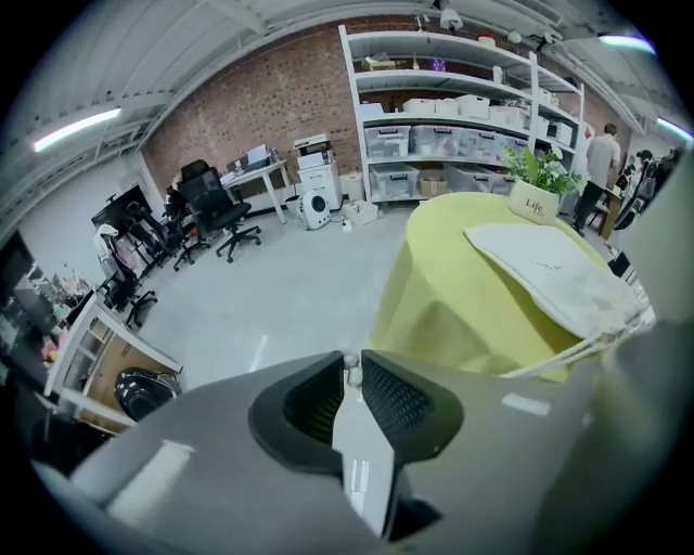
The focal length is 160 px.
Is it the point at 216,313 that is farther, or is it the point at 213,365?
the point at 216,313

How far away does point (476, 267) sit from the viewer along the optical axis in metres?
0.188

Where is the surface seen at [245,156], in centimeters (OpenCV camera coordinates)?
(-149.8, -168.7, 182.2)

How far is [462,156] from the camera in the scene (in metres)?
1.228

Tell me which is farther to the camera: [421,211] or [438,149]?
[438,149]

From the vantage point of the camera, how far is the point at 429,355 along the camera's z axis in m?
0.214

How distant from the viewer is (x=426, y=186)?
153.3cm

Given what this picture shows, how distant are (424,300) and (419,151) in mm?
1777

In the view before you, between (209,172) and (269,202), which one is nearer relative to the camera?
(209,172)

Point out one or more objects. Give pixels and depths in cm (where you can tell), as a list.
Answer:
- yellow-green tabletop (450,298): 17.0 cm
- cream bag (553,276)
- drawstring knot (347,361)

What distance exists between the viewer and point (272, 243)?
1706 mm

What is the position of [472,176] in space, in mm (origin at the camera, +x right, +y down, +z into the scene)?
(1220, -982, 1276)

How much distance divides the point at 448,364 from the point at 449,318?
0.074m

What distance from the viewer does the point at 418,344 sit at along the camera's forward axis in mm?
233

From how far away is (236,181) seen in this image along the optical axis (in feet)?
5.475

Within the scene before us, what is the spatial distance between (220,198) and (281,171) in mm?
905

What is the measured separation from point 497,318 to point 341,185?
2341 mm

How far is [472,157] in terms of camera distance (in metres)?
1.209
